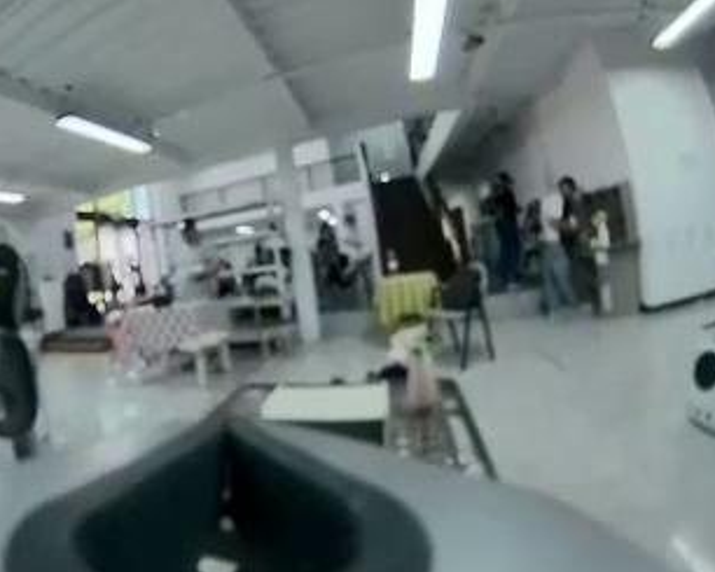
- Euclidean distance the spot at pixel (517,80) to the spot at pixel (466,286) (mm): 2903
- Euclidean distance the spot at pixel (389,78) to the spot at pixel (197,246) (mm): 2812
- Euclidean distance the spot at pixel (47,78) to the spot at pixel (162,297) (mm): 2288
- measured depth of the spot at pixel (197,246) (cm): 330.0
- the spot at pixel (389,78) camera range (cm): 366.1
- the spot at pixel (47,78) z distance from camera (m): 1.847
